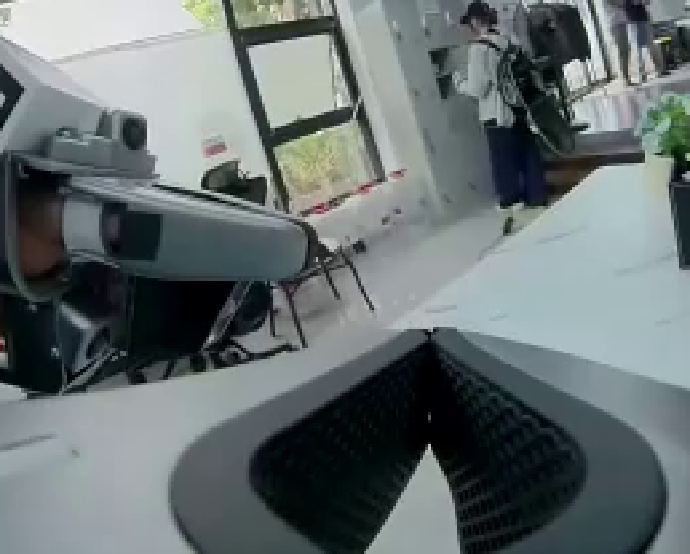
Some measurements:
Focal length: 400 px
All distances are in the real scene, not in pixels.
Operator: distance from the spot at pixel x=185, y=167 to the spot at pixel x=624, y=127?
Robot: 3.6 meters.
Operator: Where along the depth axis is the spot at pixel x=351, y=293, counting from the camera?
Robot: 2.6 meters.
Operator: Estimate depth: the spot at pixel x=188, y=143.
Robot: 2.9 meters.
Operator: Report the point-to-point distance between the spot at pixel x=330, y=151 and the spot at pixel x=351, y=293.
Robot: 1.4 meters.
